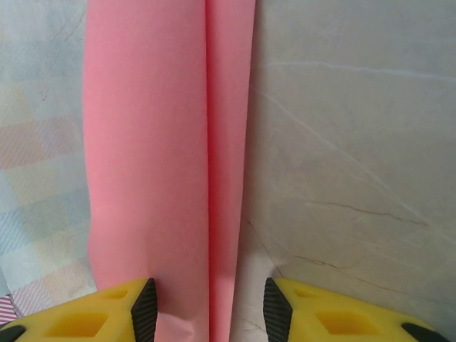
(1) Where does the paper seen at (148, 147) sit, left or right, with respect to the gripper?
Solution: left
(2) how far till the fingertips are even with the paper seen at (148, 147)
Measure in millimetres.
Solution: 13
